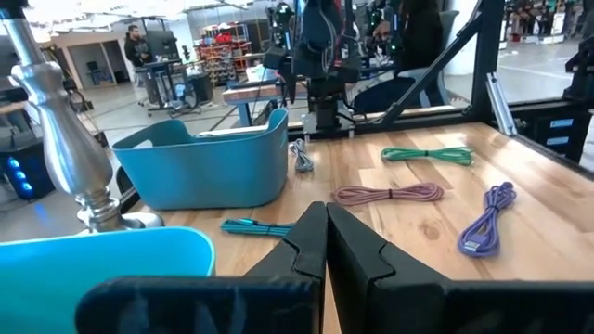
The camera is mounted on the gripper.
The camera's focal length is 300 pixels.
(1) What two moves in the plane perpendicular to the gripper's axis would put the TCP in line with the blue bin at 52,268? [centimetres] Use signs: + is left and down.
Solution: +20.7, +10.0
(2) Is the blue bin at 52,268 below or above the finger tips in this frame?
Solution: below
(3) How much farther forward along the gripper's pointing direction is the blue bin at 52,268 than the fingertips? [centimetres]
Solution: 9.9
